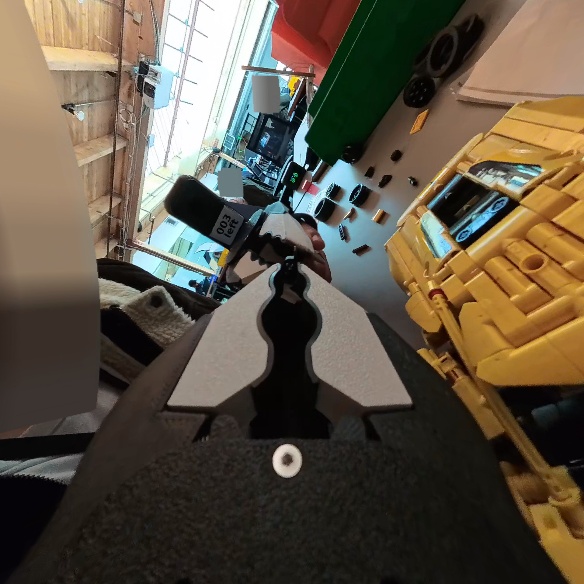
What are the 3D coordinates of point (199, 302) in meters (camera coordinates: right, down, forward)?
(-0.147, 0.017, 0.389)

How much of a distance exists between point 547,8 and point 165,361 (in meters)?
0.360

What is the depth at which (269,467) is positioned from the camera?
4.9 centimetres

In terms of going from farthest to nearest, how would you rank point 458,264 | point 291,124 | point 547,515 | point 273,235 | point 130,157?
point 130,157 → point 291,124 → point 273,235 → point 458,264 → point 547,515

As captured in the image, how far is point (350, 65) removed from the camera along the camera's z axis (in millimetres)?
366

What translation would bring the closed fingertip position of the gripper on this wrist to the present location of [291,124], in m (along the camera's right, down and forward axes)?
(-0.008, -1.840, 2.558)

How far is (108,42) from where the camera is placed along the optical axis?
357.1 centimetres

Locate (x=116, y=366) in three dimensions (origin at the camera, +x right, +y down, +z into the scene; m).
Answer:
(-0.202, 0.086, 0.281)

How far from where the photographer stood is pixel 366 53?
1.169 ft

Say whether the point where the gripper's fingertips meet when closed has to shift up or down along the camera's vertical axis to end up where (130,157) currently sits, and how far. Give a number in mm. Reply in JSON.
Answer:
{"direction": "up", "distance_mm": 2552}

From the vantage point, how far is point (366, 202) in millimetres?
358

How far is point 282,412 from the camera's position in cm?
29.9

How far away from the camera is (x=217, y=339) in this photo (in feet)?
0.275

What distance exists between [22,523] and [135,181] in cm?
605.1

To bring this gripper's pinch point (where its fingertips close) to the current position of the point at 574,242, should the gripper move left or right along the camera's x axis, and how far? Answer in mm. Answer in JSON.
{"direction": "right", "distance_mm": 87}

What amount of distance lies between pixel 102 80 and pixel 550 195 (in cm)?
572.5

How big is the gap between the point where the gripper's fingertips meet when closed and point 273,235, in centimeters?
5.6

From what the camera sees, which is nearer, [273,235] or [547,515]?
[547,515]

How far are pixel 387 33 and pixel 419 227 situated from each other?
0.375 metres

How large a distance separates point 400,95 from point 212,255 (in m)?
4.239

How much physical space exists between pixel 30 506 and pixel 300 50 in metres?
1.139

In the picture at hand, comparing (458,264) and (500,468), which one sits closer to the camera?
(500,468)

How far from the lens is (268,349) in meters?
0.080

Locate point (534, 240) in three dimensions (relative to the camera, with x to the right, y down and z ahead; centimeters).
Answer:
(8.4, -1.8, 8.5)

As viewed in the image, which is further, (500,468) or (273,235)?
(273,235)

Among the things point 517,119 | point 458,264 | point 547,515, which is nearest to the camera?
point 547,515

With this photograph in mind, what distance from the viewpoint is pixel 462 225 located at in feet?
0.385
